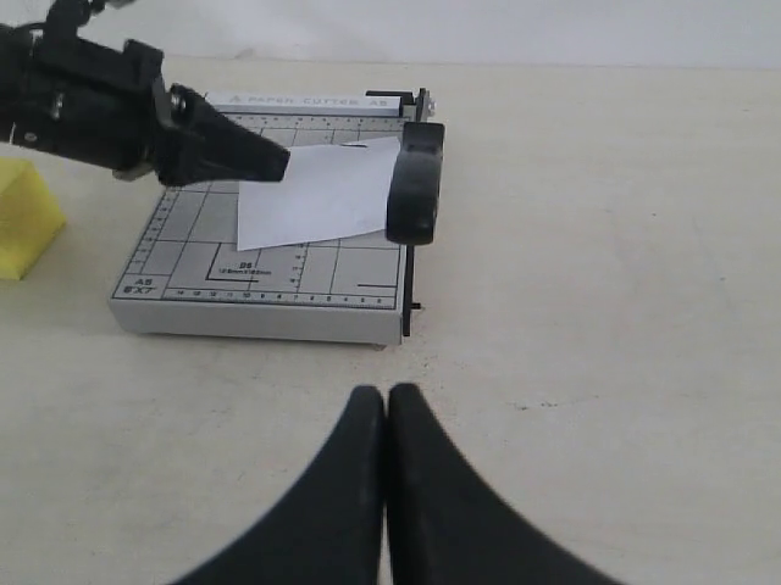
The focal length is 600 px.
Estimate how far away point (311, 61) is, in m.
0.636
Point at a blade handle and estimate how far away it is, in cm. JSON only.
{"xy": [415, 184], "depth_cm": 23.0}
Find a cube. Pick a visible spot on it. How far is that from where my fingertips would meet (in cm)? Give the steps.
Where the fingertips would meet: pixel (386, 425), depth ≈ 12.0 cm
Cube: pixel (23, 219), depth ≈ 41.7 cm
Ahead = object depth - fingertip depth = 41.7 - 12.0 = 29.7 cm
Right of the fingertips ≈ -25.0 cm
Down from the fingertips ≈ -6.4 cm
Distance = √(ahead² + right² + down²) = √(29.7² + (-25.0)² + (-6.4)²) = 39.3 cm
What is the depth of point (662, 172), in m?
0.495
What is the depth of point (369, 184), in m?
0.432
